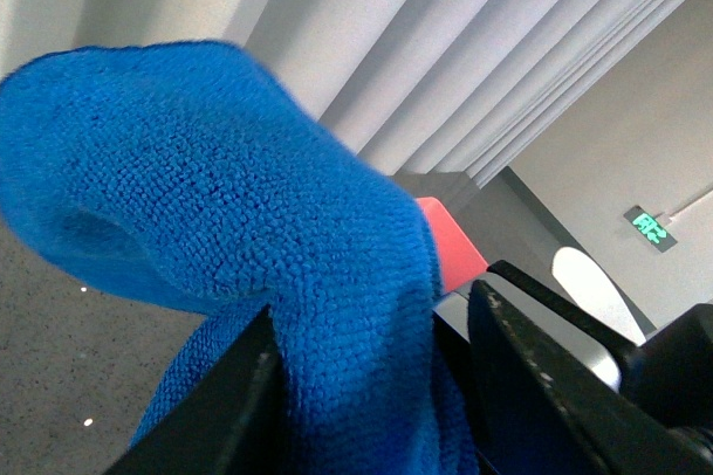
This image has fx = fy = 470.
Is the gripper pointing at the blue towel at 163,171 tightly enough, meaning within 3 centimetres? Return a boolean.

false

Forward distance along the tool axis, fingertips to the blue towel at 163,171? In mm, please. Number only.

9

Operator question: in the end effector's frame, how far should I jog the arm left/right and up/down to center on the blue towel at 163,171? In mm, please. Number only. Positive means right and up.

[-45, 27]

